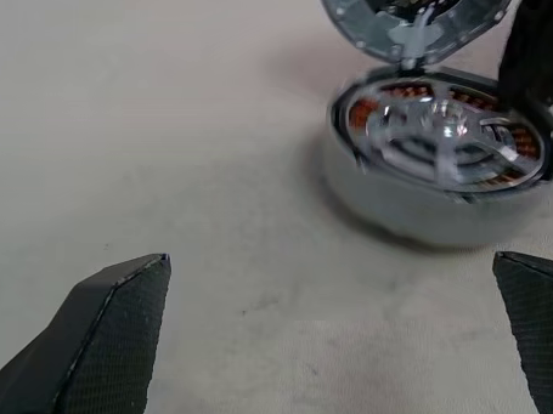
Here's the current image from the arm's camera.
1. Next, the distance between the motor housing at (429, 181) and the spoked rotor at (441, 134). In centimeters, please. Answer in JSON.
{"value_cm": 2.7}
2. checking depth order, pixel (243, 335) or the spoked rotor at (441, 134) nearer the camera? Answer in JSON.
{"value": "pixel (243, 335)"}
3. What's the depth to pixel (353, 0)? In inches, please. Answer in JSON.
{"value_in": 7.8}
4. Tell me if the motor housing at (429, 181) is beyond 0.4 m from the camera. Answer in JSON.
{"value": false}
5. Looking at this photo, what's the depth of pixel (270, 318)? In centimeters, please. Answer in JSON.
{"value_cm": 16.6}
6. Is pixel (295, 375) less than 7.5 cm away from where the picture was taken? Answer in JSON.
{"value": false}
